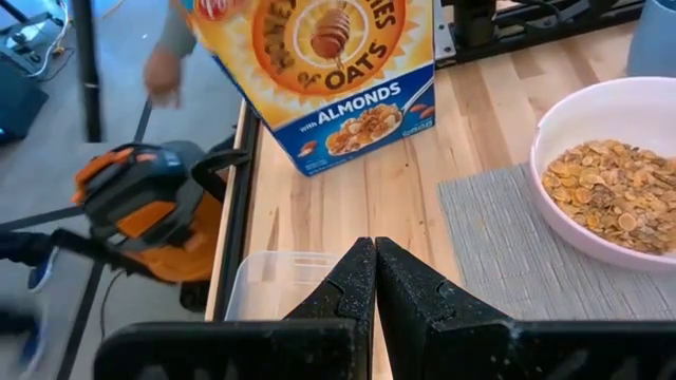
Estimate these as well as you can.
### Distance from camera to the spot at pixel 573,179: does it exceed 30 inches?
no

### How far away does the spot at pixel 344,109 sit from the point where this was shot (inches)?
15.7

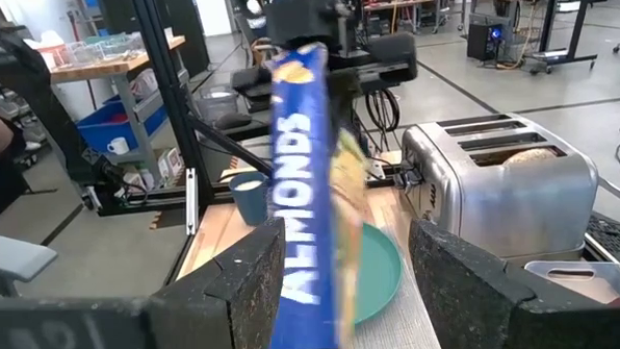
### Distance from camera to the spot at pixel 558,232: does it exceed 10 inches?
yes

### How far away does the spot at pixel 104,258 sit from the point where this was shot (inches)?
89.1

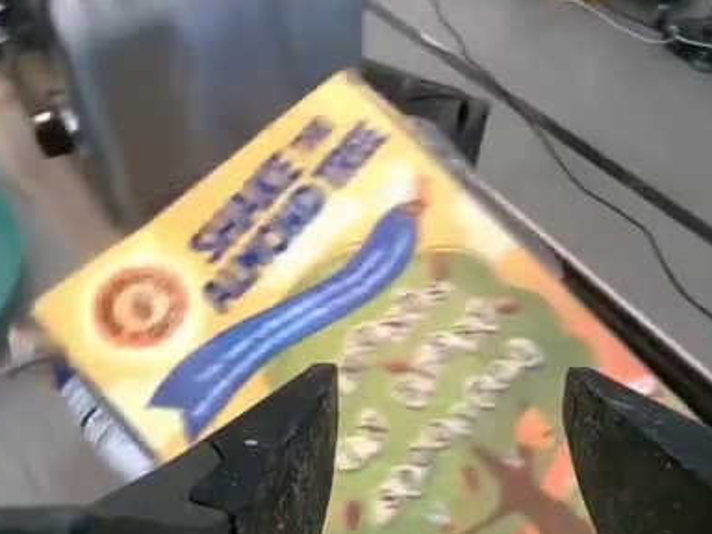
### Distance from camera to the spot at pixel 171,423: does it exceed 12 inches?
no

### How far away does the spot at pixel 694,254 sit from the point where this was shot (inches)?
66.9

